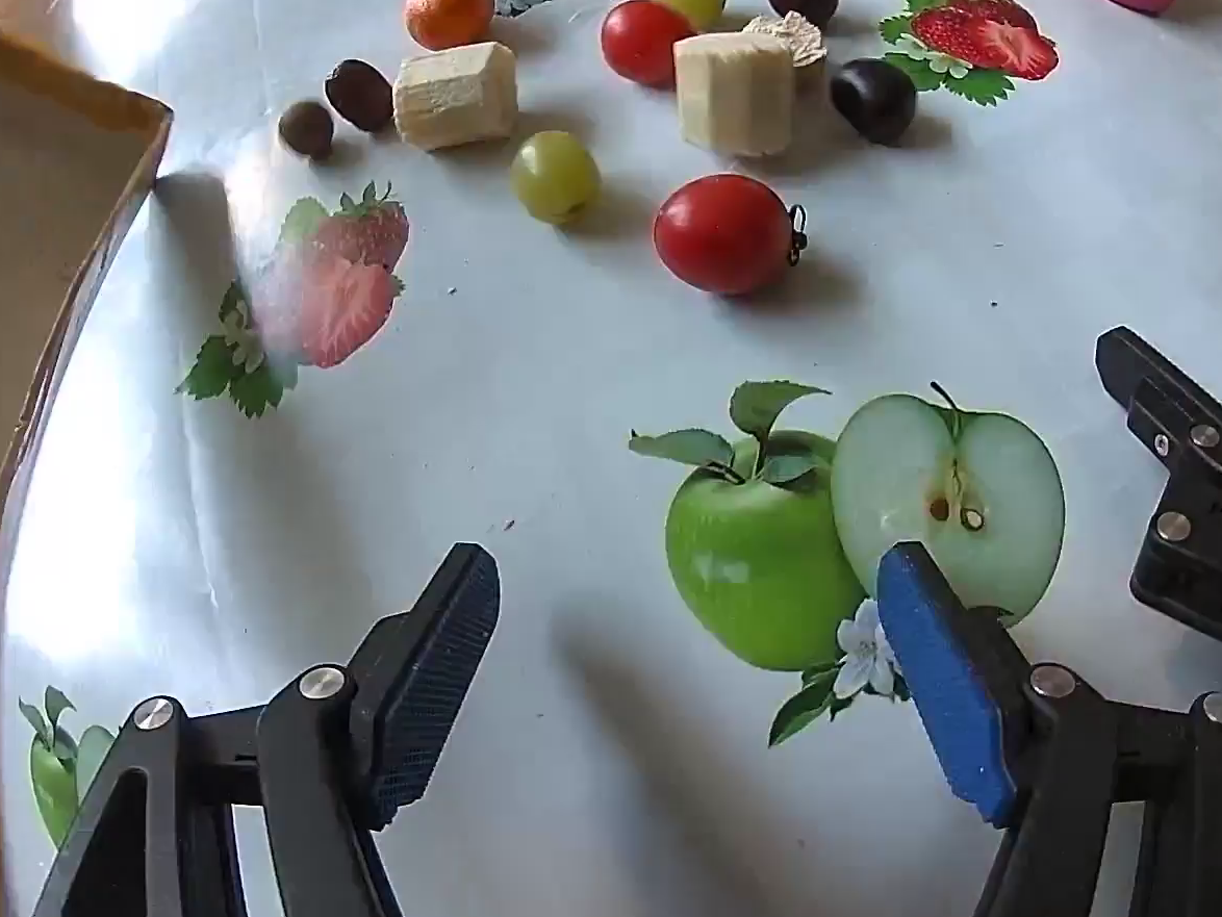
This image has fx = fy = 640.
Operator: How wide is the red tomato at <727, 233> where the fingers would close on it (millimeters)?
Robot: 32 mm
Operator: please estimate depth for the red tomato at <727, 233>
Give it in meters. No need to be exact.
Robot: 0.14 m
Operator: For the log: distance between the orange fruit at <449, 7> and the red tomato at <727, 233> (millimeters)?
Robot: 148 mm
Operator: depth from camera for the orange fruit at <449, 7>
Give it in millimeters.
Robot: 192 mm
